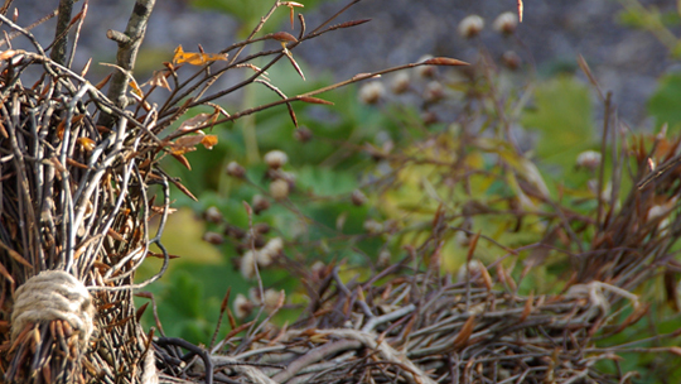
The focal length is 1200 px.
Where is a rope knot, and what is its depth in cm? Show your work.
Pixel: (53, 303)
Opposite edges: (14, 301), (92, 306)
Size in the image = √((92 − 14)² + (306 − 301)²) = 78 px
Actual size ≈ 5.6 cm
Distance = focal length × actual size ÷ size in the image = 1200 × 5.6 ÷ 78 = 86.2 cm
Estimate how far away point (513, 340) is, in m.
1.359
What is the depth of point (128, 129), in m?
0.990
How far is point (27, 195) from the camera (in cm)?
91.9
